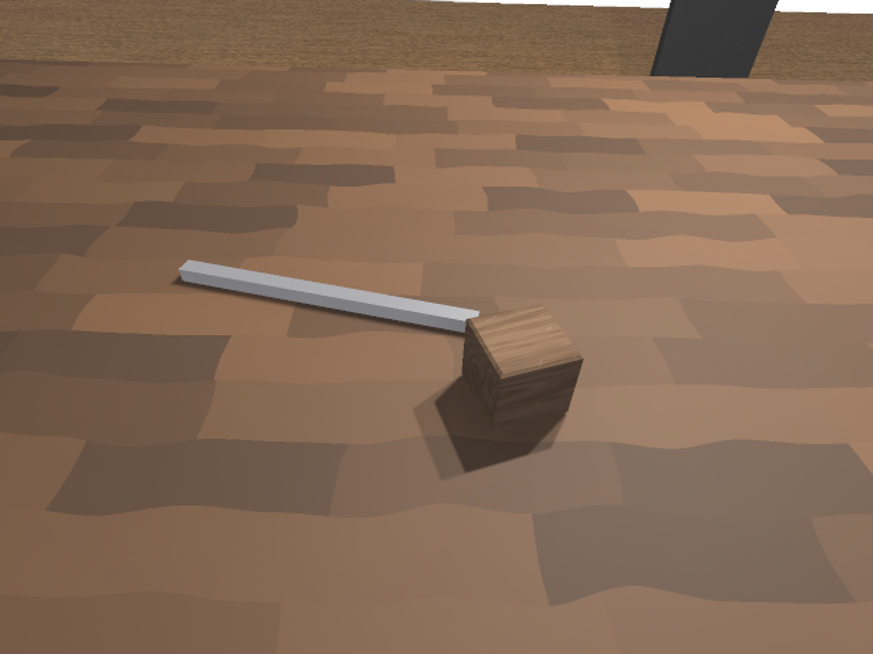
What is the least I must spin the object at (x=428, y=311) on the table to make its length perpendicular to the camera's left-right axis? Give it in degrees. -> 78°
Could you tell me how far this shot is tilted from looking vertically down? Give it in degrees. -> 48°
